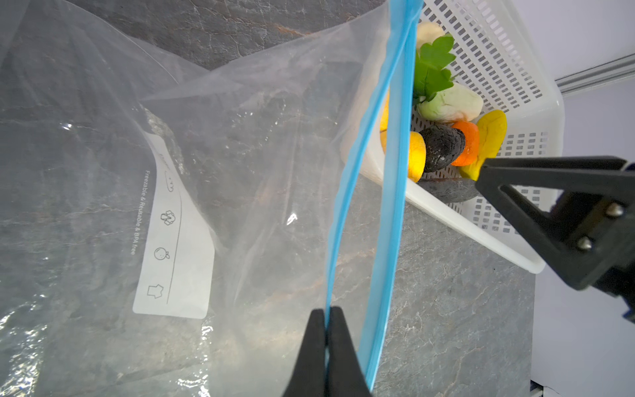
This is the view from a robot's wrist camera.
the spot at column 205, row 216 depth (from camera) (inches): 8
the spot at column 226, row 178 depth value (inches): 8
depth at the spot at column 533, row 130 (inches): 14
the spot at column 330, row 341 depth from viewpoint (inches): 3
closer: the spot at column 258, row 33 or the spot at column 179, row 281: spot at column 179, row 281
